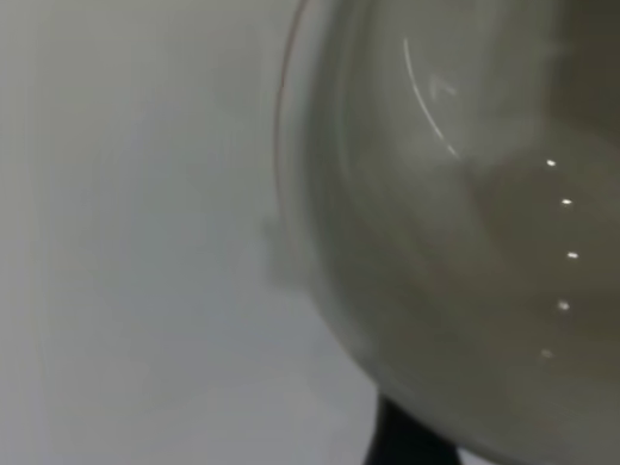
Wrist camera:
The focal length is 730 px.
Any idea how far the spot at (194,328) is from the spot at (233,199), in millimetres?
Approx. 46 mm.

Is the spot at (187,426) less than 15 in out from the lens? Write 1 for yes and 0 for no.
1

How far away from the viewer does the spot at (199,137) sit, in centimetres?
Approx. 19.8 cm.

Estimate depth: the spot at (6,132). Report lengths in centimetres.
Approx. 21.3 cm.

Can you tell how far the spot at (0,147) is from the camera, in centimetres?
Approx. 21.5 cm.

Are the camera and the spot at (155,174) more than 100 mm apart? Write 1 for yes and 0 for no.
1

